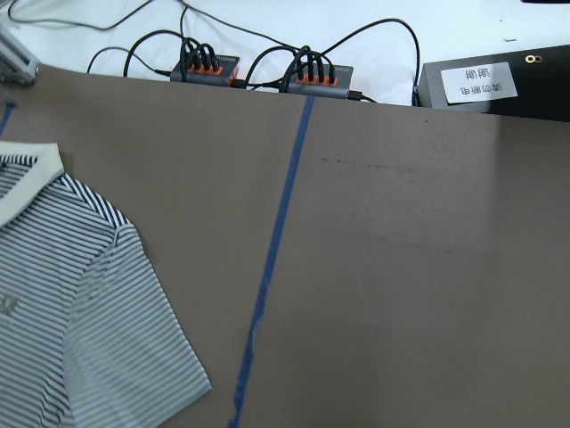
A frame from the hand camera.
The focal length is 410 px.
Operator: What's the depth of the point at 252,209 in this frame?
Robot: 452 mm.
Operator: So how far away from us is the point at 477,143 in this picture?
Robot: It's 438 mm away.
Operator: i need the depth for the point at 52,159
Robot: Approximately 498 mm.
Operator: Work out how far the point at 137,369 is from the camera's viewpoint.
Robot: About 413 mm from the camera.
